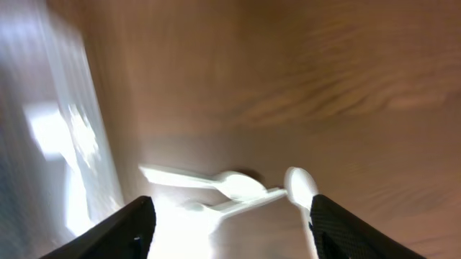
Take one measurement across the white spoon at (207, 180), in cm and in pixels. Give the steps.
Real span ≈ 18.5 cm
Edges: (140, 165), (266, 193)
Span in pixels = √((266 − 140)² + (193 − 165)²) = 129 px
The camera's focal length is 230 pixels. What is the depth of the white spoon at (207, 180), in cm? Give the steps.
Depth = focal length × real span ÷ span in pixels = 230 × 18.5 ÷ 129 = 33.0 cm
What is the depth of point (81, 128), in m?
0.30
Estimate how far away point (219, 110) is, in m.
0.32
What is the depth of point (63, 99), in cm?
29.5
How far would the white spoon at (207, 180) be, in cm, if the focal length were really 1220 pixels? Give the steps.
Depth = focal length × real span ÷ span in pixels = 1220 × 18.5 ÷ 129 = 175.0 cm
